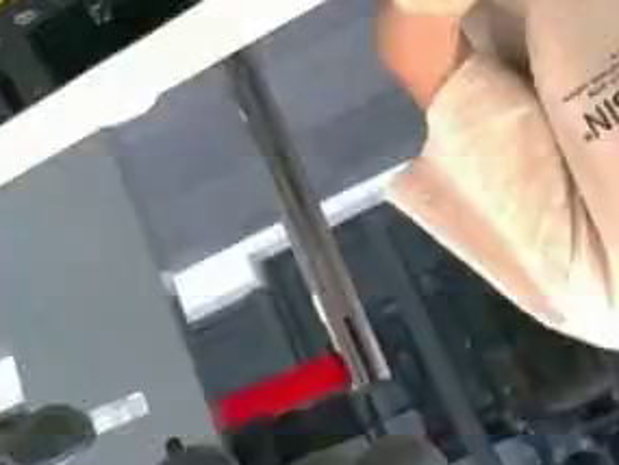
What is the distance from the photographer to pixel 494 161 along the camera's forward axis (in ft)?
2.597

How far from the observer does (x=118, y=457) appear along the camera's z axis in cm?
102.8

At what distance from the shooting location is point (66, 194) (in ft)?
3.826

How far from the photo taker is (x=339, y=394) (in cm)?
130.4

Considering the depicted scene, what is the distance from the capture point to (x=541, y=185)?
790mm

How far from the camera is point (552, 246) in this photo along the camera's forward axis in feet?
2.584
